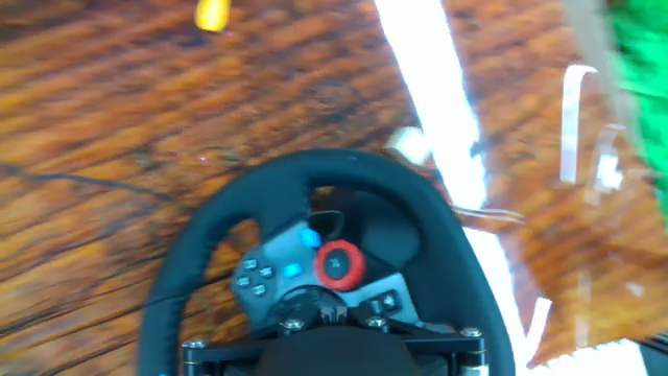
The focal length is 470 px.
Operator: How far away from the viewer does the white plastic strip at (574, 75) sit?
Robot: 51.8 cm
